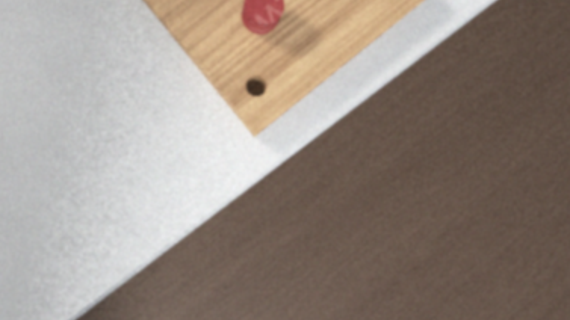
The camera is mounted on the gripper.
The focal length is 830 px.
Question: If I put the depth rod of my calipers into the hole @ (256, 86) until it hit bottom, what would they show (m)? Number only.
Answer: 0.014

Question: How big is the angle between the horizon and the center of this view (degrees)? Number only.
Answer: 82

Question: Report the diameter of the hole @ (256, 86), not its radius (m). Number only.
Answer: 0.010

